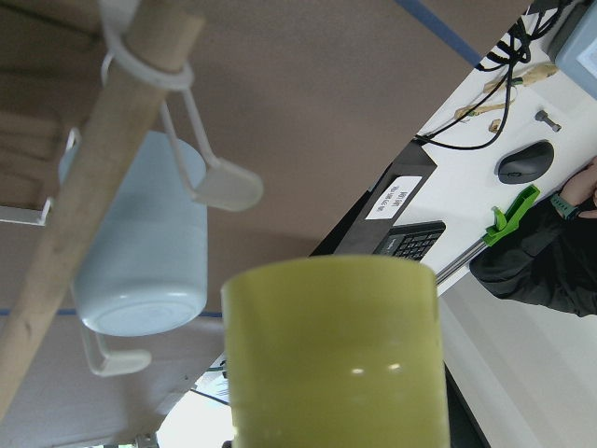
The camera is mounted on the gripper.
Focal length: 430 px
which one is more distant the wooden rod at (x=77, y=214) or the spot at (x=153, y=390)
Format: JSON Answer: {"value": "spot at (x=153, y=390)"}
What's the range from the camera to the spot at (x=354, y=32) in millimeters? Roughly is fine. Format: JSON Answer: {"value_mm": 316}
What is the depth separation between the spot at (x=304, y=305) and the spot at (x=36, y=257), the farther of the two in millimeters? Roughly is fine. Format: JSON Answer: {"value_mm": 22}
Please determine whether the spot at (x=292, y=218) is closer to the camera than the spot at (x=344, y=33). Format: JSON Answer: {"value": false}
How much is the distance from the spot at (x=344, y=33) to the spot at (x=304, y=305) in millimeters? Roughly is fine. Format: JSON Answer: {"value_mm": 262}
